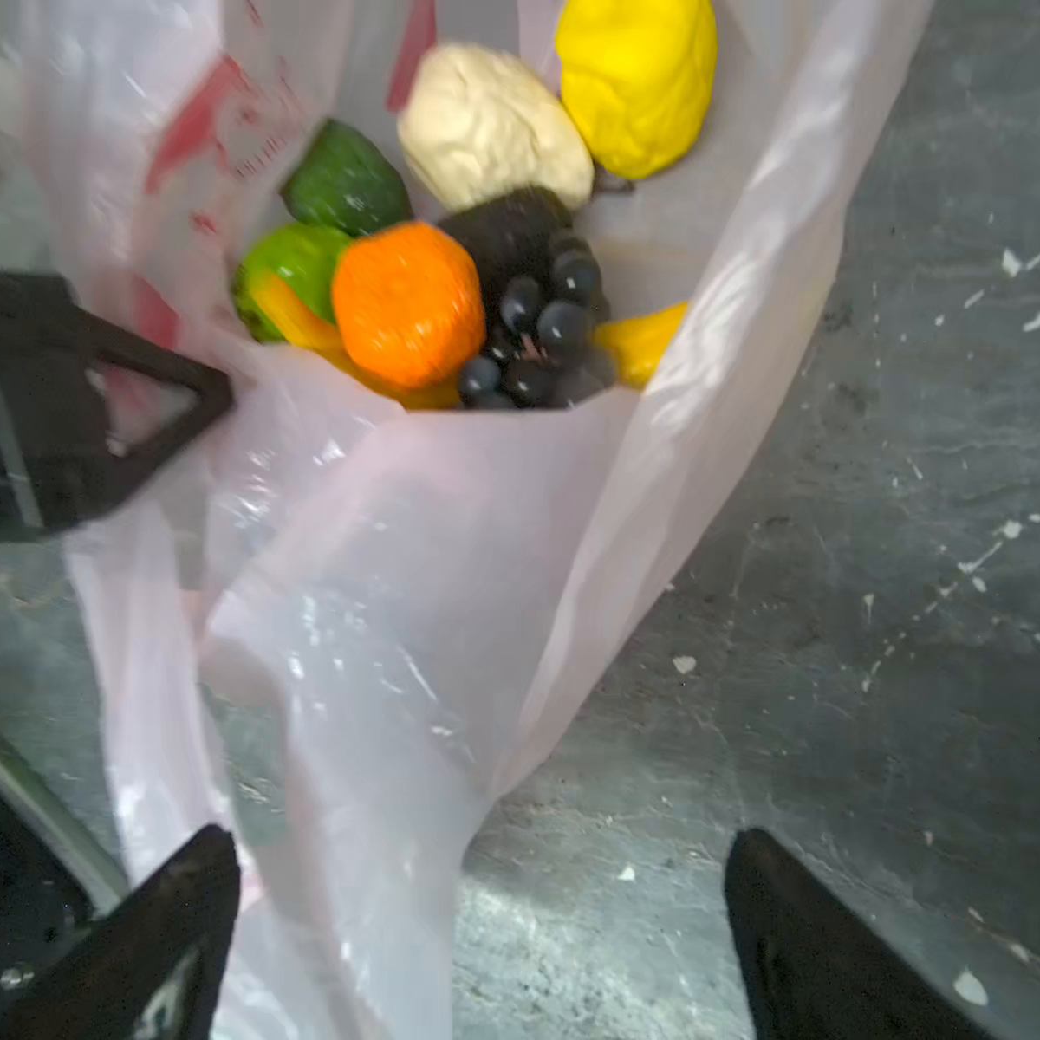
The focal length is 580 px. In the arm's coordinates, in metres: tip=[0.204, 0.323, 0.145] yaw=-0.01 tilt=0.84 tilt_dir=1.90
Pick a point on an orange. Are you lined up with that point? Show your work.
Orange: at (408, 283)
Where the gripper would land, going straight down: (607, 780)
Error right in the image ~ -0.044 m
Error up in the image ~ 0.153 m
Image right, in the arm's axes = (cos(yaw), sin(yaw)) = (cos(-0.01), sin(-0.01)) = (1.000, -0.010)
Image up, in the arm's axes = (-sin(yaw), cos(yaw)) = (0.010, 1.000)
Move = error right * image right + error up * image up = -0.044 * (1.000, -0.010) + 0.153 * (0.010, 1.000) = (-0.042, 0.153) m
Target = tip + move = (0.204, 0.323) + (-0.042, 0.153) = (0.162, 0.476) m
Length of the move = sqrt((-0.042)**2 + 0.153**2) = 0.159 m
Lined up (within 0.02 m)? 0.159 >= 0.02, so no
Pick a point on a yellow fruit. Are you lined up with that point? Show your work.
Yellow fruit: at (639, 48)
Where the gripper would land, going straight down: (607, 780)
Error right in the image ~ 0.039 m
Error up in the image ~ 0.256 m
Image right, in the arm's axes = (cos(yaw), sin(yaw)) = (cos(-0.01), sin(-0.01)) = (1.000, -0.010)
Image up, in the arm's axes = (-sin(yaw), cos(yaw)) = (0.010, 1.000)
Move = error right * image right + error up * image up = 0.039 * (1.000, -0.010) + 0.256 * (0.010, 1.000) = (0.042, 0.256) m
Target = tip + move = (0.204, 0.323) + (0.042, 0.256) = (0.246, 0.579) m
Length of the move = sqrt(0.042**2 + 0.256**2) = 0.259 m
Lined up (within 0.02 m)? 0.259 >= 0.02, so no
